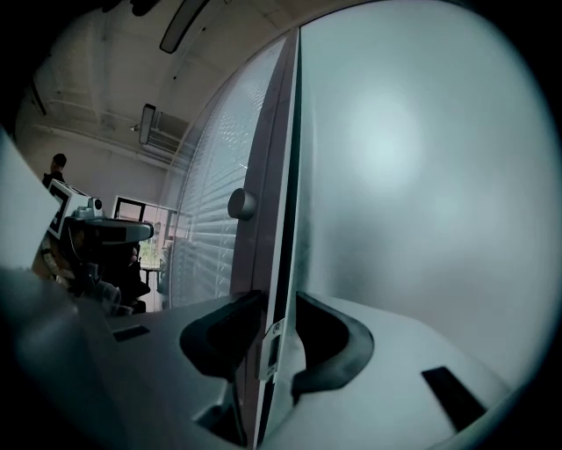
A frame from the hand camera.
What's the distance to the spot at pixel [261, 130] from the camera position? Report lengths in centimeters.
about 13.7 centimeters
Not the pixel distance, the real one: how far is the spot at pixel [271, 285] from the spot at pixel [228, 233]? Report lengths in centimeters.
about 10.2 centimeters
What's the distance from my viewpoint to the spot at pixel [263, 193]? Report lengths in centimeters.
about 11.8 centimeters
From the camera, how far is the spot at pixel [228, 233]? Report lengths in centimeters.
about 17.5 centimeters
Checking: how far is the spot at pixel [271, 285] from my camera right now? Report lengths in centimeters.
about 10.4 centimeters
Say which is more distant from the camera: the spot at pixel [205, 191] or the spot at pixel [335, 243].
the spot at pixel [205, 191]
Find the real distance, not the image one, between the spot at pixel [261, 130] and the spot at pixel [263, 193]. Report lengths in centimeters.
about 8.6 centimeters
